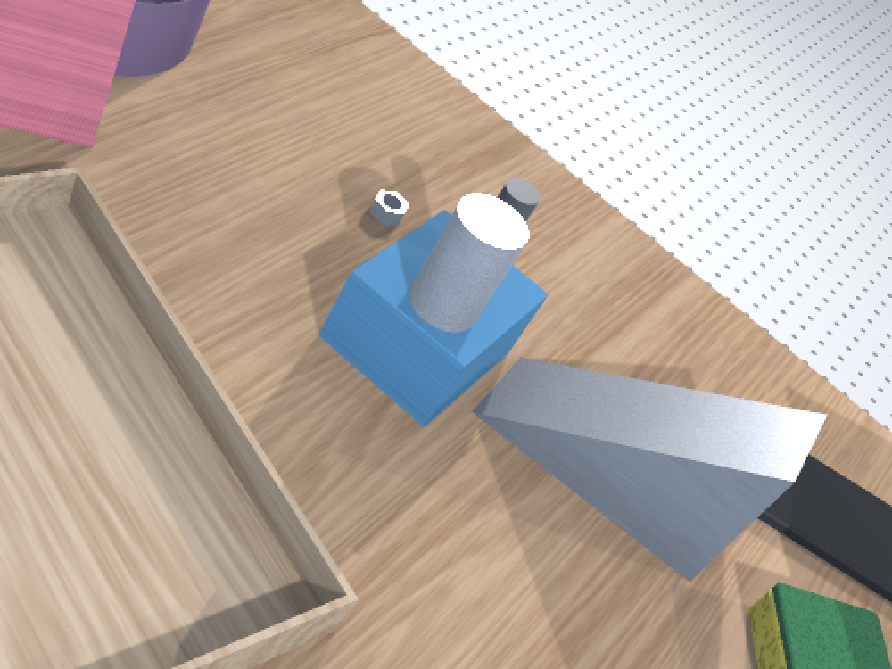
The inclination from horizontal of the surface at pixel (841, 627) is 0 deg.
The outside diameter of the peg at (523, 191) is 0.8 inches.
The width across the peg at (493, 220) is 1.5 inches.
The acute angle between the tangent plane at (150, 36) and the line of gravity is 2 deg.
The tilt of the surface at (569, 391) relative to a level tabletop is 32 deg.
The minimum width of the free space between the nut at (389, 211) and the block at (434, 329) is 1.5 inches.
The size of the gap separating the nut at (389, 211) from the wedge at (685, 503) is 4.4 inches.
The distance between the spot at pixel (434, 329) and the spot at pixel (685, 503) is 6.0 inches.
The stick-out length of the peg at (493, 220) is 2.4 inches.
